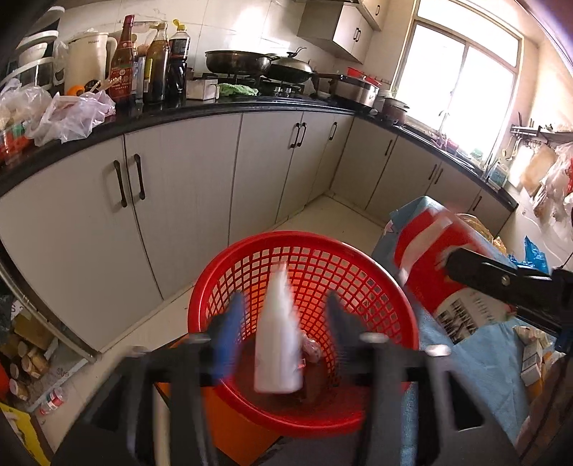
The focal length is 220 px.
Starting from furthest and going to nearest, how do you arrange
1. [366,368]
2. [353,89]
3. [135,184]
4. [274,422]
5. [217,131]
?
1. [353,89]
2. [217,131]
3. [135,184]
4. [274,422]
5. [366,368]

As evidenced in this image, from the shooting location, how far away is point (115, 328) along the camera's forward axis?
0.58 meters

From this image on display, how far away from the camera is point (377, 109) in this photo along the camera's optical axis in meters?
1.52

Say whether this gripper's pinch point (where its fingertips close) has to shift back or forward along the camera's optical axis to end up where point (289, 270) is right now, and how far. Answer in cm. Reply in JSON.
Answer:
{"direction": "forward", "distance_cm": 13.9}

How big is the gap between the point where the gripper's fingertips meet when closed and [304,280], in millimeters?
147

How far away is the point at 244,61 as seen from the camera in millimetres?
661

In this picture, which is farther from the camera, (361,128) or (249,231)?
(361,128)

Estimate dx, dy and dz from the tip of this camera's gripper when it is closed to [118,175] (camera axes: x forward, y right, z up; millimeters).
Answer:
(258, -388, 181)

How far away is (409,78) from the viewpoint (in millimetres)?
1421

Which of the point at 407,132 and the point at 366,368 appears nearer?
the point at 366,368

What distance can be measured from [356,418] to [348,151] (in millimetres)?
1729

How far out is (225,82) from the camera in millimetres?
733

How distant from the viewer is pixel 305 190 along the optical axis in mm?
1423

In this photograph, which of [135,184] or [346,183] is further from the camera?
[346,183]

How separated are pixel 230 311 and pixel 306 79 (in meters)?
1.31

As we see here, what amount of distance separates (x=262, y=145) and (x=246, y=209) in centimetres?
30.3

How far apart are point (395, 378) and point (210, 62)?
1043 mm

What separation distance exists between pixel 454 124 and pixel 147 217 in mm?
2332

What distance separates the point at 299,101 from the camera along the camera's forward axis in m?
0.87

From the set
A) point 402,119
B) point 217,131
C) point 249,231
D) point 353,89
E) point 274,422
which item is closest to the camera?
point 274,422

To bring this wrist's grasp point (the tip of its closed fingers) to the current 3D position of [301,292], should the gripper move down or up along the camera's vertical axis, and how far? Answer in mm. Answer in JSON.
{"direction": "down", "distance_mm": 37}

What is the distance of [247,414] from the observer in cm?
10.0

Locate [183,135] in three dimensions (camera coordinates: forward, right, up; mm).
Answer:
(497, -273, 274)

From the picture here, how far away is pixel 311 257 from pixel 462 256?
181 mm

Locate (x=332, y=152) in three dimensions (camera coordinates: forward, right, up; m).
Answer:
(1.444, 0.327, 0.602)

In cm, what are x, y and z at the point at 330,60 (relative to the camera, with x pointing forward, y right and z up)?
(156.3, 43.1, 169.6)

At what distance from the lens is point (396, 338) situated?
0.18 m
